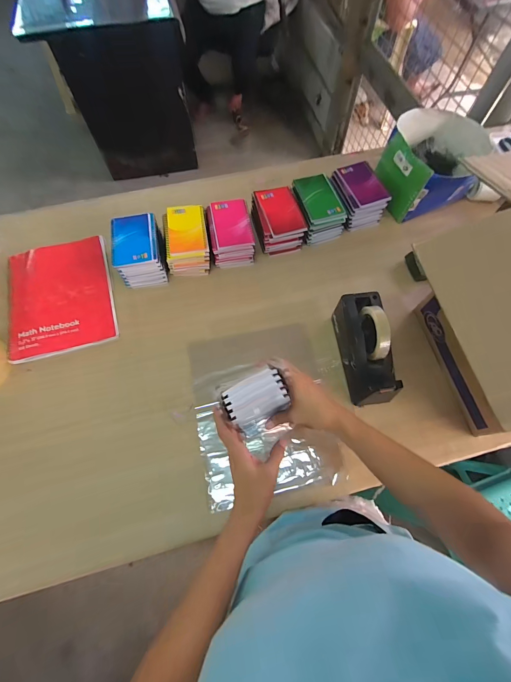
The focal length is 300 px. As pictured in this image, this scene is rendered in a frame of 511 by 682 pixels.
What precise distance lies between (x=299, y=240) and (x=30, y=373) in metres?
0.666

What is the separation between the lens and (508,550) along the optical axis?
1.005 ft

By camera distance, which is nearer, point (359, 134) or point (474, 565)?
point (474, 565)

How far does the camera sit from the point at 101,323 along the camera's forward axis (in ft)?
2.180

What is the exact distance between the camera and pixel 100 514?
24.00 inches

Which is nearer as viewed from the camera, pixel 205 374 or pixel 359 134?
pixel 205 374

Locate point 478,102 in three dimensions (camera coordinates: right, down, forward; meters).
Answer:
(0.780, -0.832, 1.061)

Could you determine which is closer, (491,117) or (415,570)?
(415,570)

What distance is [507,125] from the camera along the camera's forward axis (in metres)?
0.997

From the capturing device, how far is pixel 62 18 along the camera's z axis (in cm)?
161.2

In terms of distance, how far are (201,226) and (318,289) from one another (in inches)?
11.90

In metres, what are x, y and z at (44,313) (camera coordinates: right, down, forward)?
(-0.464, -0.060, 0.669)

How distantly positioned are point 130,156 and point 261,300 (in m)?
2.098

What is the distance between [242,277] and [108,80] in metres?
1.882

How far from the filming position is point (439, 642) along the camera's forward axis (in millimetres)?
167

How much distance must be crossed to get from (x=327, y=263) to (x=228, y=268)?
23.5cm

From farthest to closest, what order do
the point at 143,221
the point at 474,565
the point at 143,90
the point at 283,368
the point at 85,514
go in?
the point at 143,90 → the point at 143,221 → the point at 85,514 → the point at 283,368 → the point at 474,565

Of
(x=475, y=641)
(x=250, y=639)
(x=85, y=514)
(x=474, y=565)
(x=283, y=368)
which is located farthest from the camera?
(x=85, y=514)

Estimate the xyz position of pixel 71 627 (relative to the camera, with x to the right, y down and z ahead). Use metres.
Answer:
(-0.834, 1.297, 1.377)

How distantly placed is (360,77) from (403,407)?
2.036m

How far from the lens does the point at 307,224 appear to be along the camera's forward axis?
0.706 metres

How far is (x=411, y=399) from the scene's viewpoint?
2.054ft

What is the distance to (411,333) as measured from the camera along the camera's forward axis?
67.0cm
